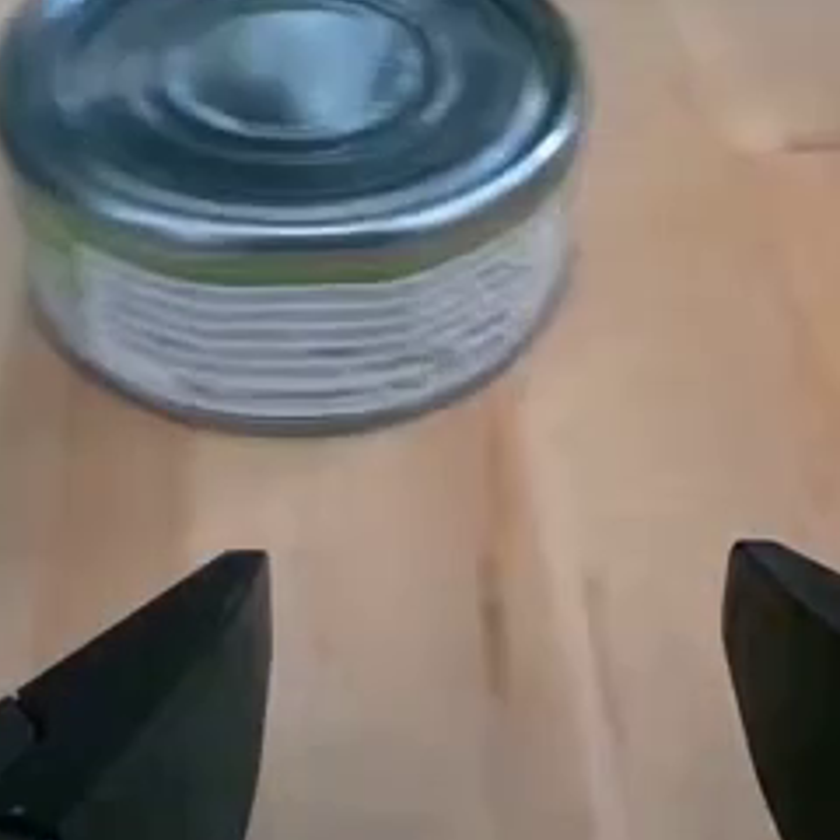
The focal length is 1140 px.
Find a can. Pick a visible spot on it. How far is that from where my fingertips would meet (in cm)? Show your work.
Where the fingertips would meet: at (526, 618), depth ≈ 10.9 cm
Can: at (292, 78), depth ≈ 15.6 cm
Forward = object depth - fingertip depth = 15.6 - 10.9 = 4.7 cm
Right of the fingertips ≈ -2.7 cm
Down from the fingertips ≈ -6.6 cm
Straight-line distance = sqrt(forward^2 + right^2 + down^2) = sqrt(4.7^2 + (-2.7)^2 + (-6.6)^2) = 8.5 cm
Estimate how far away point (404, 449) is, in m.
0.155
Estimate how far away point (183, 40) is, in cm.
16.0
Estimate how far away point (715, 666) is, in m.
0.134
